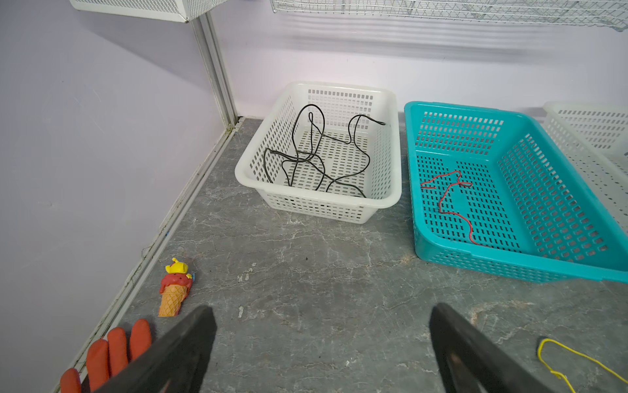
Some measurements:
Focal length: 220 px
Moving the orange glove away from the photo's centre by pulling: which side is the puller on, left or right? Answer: left
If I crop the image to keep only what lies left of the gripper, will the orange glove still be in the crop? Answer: yes
